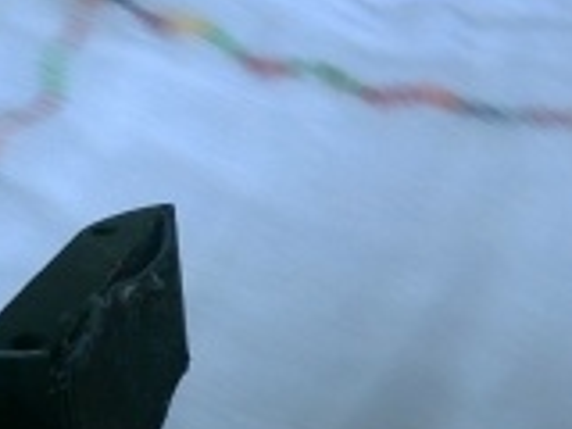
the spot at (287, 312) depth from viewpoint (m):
0.158
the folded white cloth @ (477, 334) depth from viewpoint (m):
0.144
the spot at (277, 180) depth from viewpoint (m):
0.175
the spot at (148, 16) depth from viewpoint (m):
0.209
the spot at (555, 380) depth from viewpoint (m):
0.137
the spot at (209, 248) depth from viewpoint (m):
0.171
